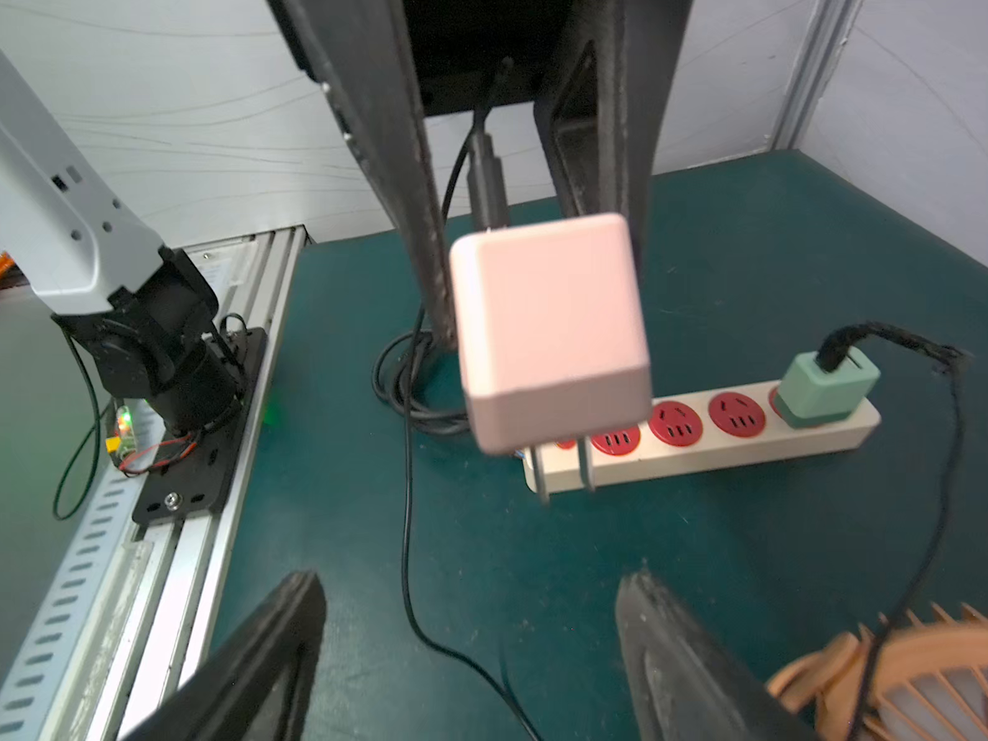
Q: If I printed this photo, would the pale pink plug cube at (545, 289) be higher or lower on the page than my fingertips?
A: higher
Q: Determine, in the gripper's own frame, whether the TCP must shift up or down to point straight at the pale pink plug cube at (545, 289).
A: up
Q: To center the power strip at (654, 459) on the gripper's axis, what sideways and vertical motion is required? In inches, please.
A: right 5.4 inches and down 4.2 inches
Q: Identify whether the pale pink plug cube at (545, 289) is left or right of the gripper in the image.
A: right
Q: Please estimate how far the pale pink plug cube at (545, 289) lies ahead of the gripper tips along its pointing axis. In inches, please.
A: around 0.5 inches
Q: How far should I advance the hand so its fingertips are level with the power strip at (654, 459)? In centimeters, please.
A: around 17.7 centimeters
